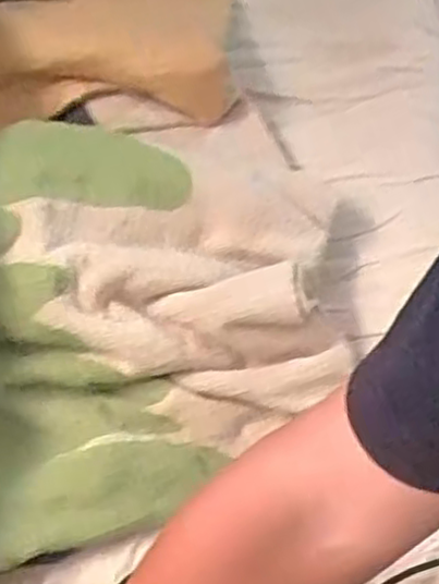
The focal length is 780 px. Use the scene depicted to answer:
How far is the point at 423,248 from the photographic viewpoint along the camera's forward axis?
791 millimetres

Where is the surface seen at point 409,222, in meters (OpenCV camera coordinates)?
(0.193, -0.068, 0.806)

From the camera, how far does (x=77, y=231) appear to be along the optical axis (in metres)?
0.747

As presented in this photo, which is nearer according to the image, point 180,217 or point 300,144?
point 180,217

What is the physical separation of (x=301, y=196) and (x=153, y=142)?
16.2 cm

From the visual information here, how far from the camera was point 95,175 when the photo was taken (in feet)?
2.572

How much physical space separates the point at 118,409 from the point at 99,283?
0.377 feet

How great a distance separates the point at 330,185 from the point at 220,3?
0.282 metres

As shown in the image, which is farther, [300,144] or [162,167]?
[300,144]

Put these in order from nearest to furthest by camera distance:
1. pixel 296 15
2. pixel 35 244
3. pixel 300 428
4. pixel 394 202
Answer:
pixel 300 428
pixel 35 244
pixel 394 202
pixel 296 15

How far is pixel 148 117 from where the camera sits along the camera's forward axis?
848 mm

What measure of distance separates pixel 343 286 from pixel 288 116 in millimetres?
233

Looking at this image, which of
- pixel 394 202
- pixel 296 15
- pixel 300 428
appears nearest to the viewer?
pixel 300 428

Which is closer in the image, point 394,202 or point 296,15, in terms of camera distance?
point 394,202

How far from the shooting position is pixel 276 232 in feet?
2.497

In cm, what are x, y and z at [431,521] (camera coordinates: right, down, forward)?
(9.4, 10.0, 32.9)

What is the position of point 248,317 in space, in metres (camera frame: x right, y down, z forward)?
(0.027, 0.024, 0.706)

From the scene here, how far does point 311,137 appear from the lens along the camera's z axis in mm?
889

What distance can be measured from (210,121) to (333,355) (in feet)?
1.005

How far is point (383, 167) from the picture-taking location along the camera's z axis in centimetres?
85.5

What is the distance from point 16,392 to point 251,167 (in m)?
0.327

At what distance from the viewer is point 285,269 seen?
71.7 cm

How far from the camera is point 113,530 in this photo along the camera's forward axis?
654mm
